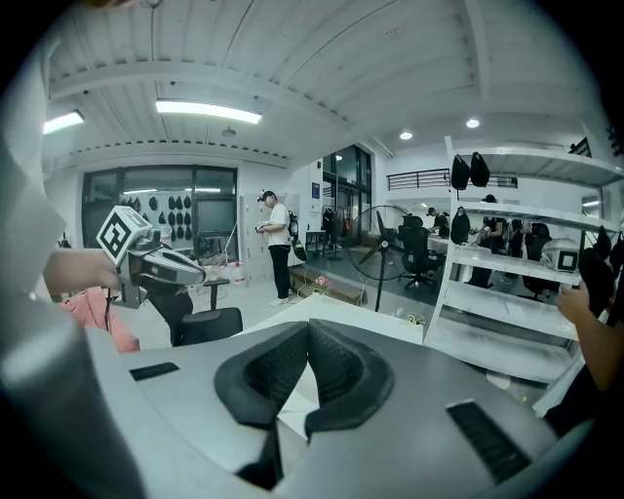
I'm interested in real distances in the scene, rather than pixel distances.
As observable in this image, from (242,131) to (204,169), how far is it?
1.236m

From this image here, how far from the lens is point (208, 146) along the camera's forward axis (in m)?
2.080

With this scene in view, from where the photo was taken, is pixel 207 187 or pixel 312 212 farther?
pixel 312 212

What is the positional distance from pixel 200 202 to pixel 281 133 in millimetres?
2073

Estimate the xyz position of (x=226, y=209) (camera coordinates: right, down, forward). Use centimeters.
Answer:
(-180.6, -83.2, 289.5)

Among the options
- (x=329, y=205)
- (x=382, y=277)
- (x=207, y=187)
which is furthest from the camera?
(x=329, y=205)

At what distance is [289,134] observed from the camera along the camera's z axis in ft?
7.153

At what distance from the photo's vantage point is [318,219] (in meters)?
4.062

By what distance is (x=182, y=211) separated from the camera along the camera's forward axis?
2347mm

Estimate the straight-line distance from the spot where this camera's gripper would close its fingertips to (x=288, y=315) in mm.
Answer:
721

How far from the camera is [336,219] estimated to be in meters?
4.430

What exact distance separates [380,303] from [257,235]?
7.918ft

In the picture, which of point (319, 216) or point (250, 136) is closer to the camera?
point (250, 136)

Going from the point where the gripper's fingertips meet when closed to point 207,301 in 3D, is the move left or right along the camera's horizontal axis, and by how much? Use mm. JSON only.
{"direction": "left", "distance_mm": 1631}

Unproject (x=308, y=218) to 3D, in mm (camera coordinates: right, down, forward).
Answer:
(-45, -756, 3838)

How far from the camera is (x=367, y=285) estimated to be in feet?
7.663

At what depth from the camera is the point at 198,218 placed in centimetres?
256.5

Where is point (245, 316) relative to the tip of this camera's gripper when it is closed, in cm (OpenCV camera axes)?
(-90.0, 90.9, 175.1)

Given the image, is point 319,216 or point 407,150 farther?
point 407,150

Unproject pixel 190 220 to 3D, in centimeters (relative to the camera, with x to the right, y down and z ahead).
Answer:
(-240.2, -53.8, 247.0)

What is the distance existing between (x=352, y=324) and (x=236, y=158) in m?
3.228

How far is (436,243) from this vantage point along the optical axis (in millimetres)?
1988

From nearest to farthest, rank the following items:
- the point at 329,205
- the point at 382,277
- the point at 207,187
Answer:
the point at 382,277, the point at 207,187, the point at 329,205

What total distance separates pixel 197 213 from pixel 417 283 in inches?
169.68

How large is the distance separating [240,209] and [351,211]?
3776mm

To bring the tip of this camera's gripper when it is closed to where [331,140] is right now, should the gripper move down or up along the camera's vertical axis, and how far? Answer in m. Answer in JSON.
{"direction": "up", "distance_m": 1.966}

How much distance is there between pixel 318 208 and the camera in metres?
4.041
